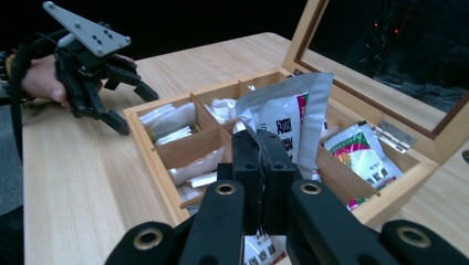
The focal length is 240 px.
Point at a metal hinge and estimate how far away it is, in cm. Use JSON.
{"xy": [400, 140], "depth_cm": 24.3}
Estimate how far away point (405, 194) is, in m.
0.212
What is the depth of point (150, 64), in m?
0.517
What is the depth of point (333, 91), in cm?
30.0
